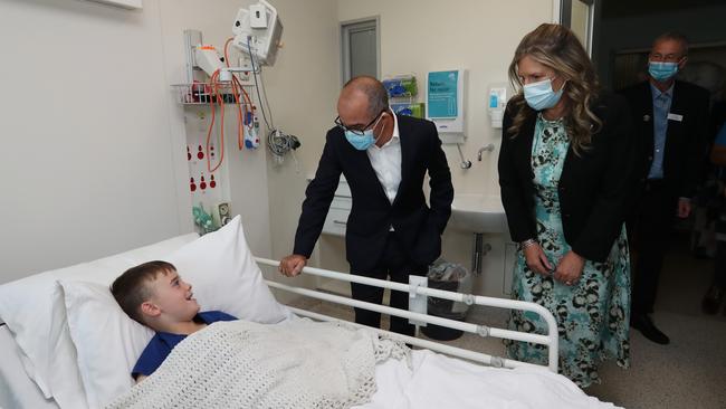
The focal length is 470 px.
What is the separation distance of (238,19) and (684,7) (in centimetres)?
415

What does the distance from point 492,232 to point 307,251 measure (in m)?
1.47

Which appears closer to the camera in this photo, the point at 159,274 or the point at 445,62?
the point at 159,274

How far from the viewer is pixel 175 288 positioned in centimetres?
141

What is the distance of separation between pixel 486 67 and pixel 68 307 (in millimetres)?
2505

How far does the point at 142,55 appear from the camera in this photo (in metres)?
2.08

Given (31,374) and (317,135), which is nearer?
(31,374)

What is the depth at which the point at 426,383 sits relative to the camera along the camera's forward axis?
127cm

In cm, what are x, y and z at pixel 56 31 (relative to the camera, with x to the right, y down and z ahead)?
(-116, -65, 178)

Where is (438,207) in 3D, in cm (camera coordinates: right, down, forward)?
(31, 1, 191)

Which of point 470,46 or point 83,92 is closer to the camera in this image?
point 83,92

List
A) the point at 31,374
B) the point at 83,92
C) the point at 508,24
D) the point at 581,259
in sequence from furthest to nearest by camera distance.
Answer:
1. the point at 508,24
2. the point at 83,92
3. the point at 581,259
4. the point at 31,374

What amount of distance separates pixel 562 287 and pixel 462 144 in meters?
1.52

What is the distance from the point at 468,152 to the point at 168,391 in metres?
2.34

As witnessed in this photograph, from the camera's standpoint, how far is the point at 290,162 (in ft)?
9.94

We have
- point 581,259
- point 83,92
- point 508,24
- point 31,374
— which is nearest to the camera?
point 31,374

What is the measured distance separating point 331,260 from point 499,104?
5.27 feet

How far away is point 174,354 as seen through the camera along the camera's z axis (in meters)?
1.24

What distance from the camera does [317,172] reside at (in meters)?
1.91

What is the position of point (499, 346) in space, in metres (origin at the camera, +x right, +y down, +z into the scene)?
(0.78, 0.81, 2.68)

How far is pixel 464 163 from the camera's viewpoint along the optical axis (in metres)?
3.03

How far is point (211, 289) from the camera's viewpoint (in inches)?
64.2

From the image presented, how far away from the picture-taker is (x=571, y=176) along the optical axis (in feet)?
5.09
